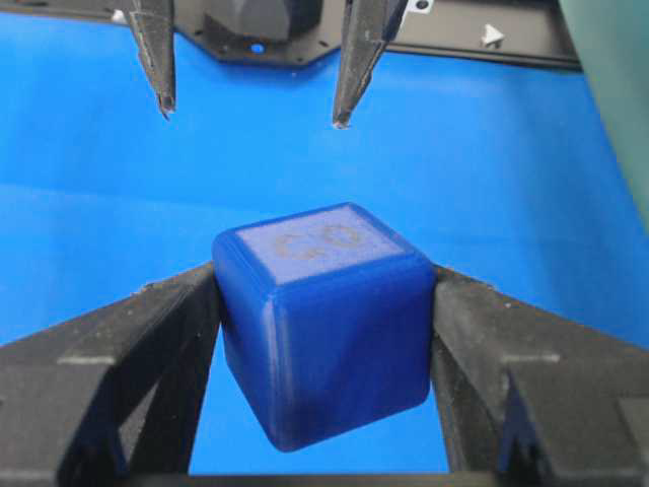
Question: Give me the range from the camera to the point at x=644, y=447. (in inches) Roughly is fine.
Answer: The depth is 3 in.

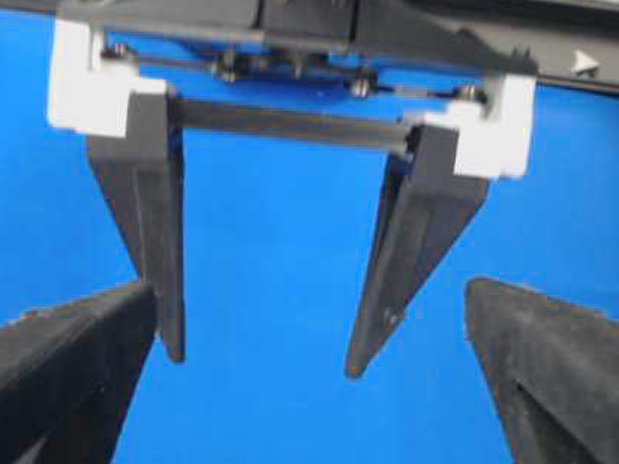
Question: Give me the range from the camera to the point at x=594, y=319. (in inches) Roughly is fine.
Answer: The depth is 5 in.

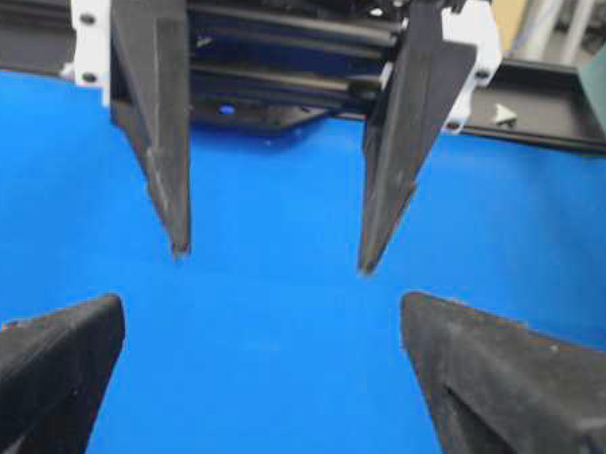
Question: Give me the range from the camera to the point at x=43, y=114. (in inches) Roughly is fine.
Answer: The depth is 28 in.

